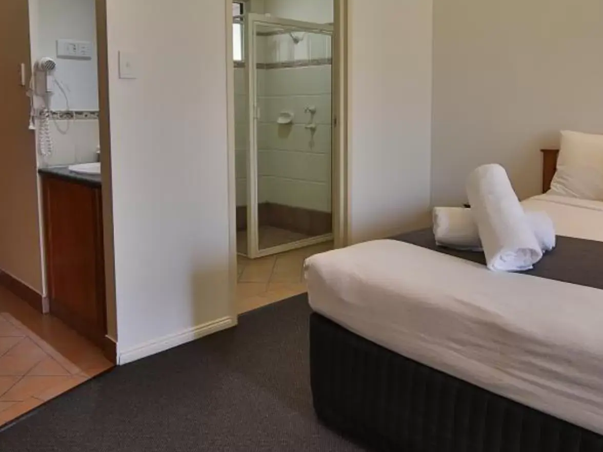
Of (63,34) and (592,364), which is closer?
(592,364)

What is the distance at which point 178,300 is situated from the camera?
270 cm

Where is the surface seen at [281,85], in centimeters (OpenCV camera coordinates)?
(-14, -121, 442)

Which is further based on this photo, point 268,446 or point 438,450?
point 268,446

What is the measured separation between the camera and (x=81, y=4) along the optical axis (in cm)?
312

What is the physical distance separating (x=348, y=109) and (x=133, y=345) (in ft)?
5.85

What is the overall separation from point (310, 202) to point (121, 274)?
2.18 metres

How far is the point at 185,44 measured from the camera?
248 cm

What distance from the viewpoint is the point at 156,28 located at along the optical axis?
2.38 metres

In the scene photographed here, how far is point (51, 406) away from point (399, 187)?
2426 mm

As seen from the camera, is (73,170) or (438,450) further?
(73,170)

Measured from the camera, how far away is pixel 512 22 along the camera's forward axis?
10.6ft

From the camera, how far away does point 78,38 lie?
3.19 metres

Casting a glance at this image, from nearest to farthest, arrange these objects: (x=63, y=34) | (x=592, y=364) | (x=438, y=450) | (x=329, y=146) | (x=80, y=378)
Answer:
(x=592, y=364) → (x=438, y=450) → (x=80, y=378) → (x=63, y=34) → (x=329, y=146)

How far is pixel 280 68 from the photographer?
14.3 ft

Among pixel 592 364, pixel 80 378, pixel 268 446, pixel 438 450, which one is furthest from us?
pixel 80 378

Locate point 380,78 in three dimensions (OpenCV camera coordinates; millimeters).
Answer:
(547, -1009, 3469)

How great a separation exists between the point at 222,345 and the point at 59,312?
105 centimetres

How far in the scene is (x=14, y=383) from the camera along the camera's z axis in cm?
247

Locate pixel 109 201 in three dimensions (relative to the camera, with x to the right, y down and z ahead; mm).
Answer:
(-802, -135, 2421)

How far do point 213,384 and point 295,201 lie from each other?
240 cm

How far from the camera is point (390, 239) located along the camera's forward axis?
2055 millimetres

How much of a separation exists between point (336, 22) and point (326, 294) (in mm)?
2017
